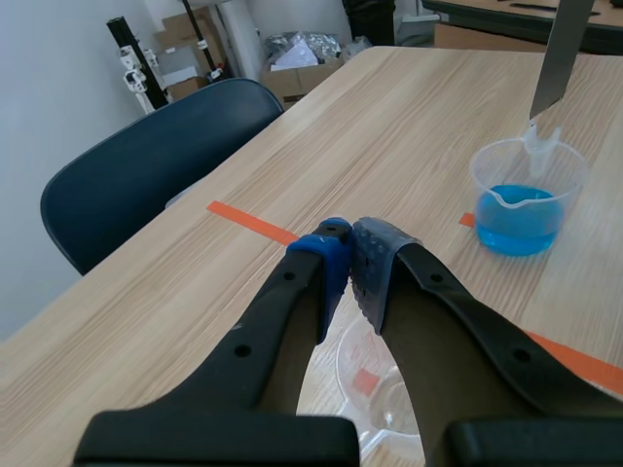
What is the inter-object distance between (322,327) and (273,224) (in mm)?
400

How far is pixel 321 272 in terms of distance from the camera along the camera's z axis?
0.099 m

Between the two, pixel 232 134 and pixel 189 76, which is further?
pixel 189 76

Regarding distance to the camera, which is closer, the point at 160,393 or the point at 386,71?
the point at 160,393

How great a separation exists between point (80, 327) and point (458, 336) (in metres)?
0.489

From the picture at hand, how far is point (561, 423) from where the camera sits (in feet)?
0.144

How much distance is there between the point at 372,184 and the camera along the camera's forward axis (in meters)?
0.510

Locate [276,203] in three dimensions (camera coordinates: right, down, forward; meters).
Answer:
(-0.052, -0.050, 0.527)

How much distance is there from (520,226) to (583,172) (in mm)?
64

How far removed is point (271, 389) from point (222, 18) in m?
2.616

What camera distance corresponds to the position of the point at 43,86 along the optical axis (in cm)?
151.7

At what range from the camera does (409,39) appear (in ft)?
8.652

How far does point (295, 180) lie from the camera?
553 millimetres

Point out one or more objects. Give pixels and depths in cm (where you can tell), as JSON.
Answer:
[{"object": "plate", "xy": [560, 50]}, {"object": "blue solution", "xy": [518, 219], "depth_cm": 33.6}]

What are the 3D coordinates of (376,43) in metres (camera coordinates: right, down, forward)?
(0.409, -1.314, 2.532)

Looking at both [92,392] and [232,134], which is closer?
[92,392]

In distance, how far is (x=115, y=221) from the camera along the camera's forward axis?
0.600m

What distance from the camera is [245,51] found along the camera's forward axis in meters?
2.328
